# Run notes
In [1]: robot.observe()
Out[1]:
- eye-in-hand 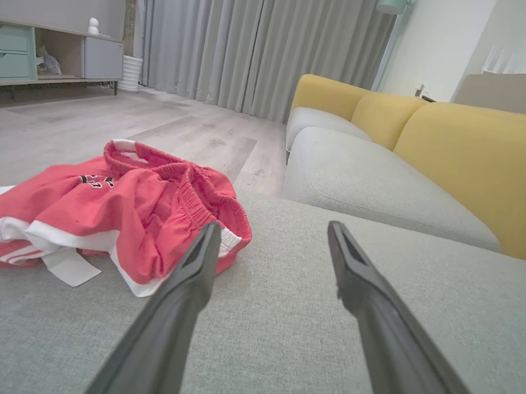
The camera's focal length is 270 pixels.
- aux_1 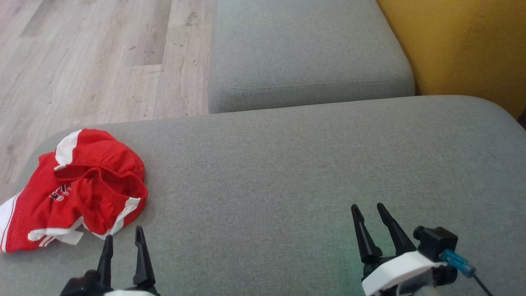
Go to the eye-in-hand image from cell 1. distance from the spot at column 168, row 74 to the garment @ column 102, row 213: 4.02 m.
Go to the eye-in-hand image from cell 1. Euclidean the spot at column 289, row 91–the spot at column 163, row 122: 1.99 m.
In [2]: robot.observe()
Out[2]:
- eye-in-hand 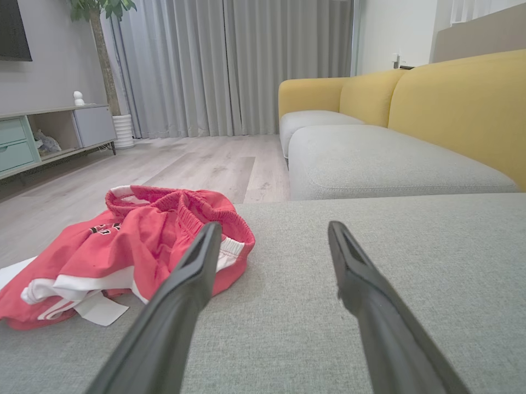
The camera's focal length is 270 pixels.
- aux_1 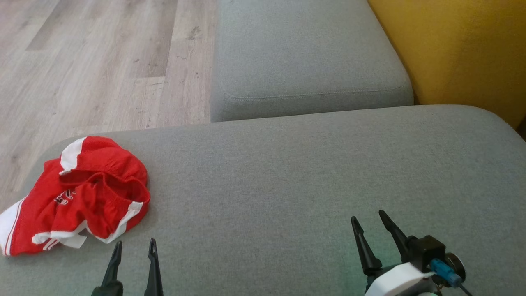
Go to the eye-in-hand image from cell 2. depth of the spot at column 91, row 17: 2.81 m.
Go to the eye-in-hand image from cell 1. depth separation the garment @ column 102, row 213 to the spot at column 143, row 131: 1.73 m.
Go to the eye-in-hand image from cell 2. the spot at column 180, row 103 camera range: 3.75 m.
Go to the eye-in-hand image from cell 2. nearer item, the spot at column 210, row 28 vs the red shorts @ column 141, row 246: The red shorts @ column 141, row 246.
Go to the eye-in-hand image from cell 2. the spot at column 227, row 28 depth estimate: 3.44 m.
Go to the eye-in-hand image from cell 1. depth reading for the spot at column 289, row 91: 3.64 m.
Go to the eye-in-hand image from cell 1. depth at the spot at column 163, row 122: 2.26 m.
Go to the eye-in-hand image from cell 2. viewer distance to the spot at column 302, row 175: 0.84 m.
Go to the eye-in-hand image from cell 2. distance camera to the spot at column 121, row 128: 3.10 m.
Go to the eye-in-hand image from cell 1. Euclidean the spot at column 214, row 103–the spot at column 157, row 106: 1.15 m.
